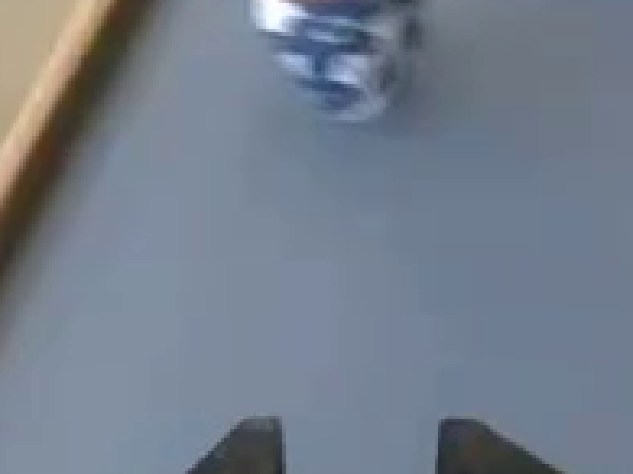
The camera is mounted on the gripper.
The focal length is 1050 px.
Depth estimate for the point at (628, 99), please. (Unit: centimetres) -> About 55cm.
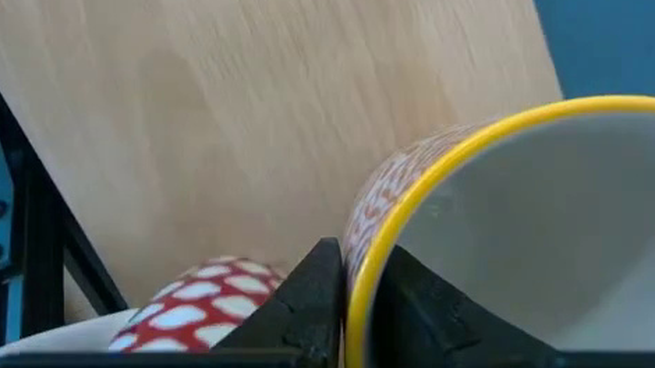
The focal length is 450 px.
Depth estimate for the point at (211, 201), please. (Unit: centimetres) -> About 18cm.
